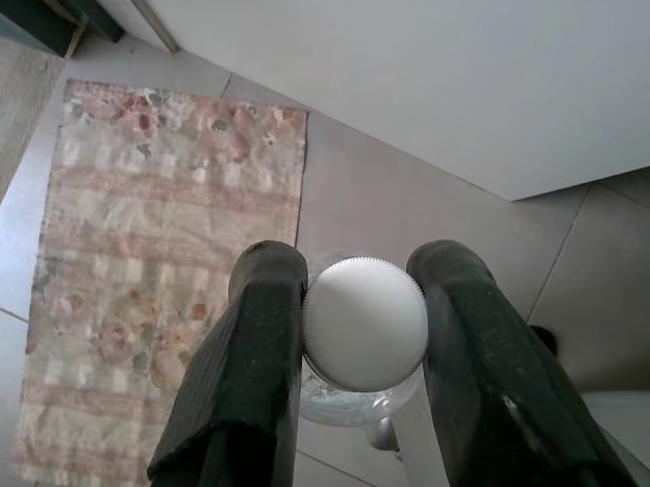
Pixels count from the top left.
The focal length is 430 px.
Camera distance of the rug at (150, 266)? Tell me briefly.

Roughly 66.4 centimeters.

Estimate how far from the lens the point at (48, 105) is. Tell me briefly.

Roughly 67.2 centimeters from the viewpoint.

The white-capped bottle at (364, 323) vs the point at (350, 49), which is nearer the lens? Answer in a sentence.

It's the white-capped bottle at (364, 323).

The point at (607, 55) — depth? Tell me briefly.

26.0 centimeters or so.

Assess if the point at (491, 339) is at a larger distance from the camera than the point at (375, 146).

No.

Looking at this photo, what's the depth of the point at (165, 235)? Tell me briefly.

Roughly 66.4 centimeters.

